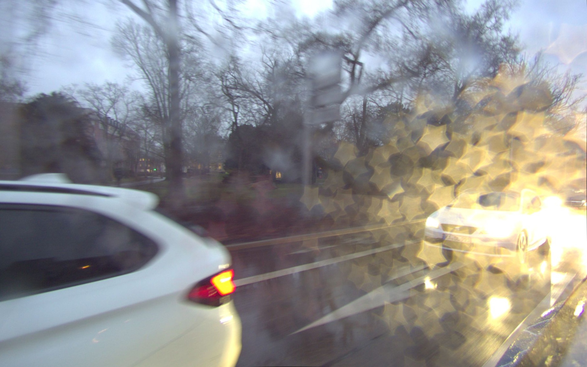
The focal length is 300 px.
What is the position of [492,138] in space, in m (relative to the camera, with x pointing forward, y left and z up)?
(24.30, -16.22, 3.18)

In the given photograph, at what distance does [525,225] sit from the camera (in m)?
5.68

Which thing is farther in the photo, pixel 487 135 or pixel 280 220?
pixel 487 135

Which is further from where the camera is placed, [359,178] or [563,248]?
[359,178]

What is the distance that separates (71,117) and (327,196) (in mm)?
34784

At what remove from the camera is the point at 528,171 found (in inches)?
1127

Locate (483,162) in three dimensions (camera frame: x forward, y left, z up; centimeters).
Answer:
(2350, -1499, 129)

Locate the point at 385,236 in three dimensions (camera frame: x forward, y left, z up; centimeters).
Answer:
(1226, -385, -219)

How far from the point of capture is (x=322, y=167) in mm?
18256

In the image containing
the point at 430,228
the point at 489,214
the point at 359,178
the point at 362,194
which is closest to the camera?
the point at 489,214

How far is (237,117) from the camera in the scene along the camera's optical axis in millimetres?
43572

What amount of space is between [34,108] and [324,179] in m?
37.0

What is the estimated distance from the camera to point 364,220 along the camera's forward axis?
1099 cm

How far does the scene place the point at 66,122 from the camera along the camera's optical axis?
33225mm

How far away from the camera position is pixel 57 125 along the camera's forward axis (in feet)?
107

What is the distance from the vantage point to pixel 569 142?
40.1 metres

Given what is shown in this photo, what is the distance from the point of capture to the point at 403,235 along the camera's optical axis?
42.0 ft

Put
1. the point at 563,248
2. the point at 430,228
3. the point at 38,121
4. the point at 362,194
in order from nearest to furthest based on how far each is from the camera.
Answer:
the point at 430,228 < the point at 563,248 < the point at 362,194 < the point at 38,121

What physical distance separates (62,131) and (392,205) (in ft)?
122

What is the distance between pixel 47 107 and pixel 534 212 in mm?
42761

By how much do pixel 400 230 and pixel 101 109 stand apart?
231ft

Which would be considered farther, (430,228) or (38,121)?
(38,121)

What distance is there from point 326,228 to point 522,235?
4.65 m
